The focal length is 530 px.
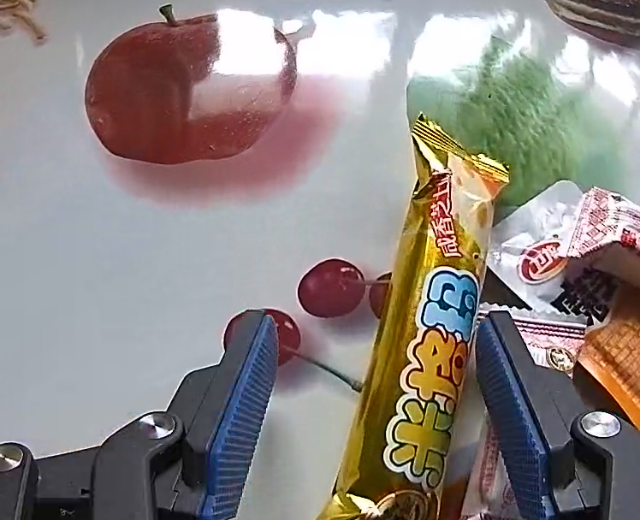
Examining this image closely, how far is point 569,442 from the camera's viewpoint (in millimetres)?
74

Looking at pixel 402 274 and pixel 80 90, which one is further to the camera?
pixel 80 90

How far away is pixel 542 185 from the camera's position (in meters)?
0.172

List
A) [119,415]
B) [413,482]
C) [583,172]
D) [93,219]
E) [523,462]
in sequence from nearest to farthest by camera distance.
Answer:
[523,462] < [413,482] < [119,415] < [93,219] < [583,172]

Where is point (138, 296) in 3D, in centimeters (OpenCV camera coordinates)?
(-5.3, 1.1, 14.6)

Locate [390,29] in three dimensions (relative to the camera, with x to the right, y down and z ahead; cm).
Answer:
(2.9, -9.7, 20.6)

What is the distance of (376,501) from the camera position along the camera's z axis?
0.104 metres

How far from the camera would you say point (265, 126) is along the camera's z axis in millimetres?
177

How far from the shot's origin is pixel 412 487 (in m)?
0.106

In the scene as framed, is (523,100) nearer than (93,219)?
No

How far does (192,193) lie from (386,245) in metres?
0.063

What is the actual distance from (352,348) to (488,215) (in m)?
0.053

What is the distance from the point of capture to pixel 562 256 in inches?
5.74

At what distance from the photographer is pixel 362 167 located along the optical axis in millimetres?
171

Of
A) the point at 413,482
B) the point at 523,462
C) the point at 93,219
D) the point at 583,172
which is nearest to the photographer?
the point at 523,462

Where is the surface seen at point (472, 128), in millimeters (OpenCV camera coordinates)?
(56, -47, 182)

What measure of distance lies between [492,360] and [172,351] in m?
0.083

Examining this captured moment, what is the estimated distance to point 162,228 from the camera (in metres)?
0.156

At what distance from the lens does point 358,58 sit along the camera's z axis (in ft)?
0.644

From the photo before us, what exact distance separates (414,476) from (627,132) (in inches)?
6.59

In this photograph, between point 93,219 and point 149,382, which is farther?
point 93,219

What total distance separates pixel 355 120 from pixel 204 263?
2.91 inches
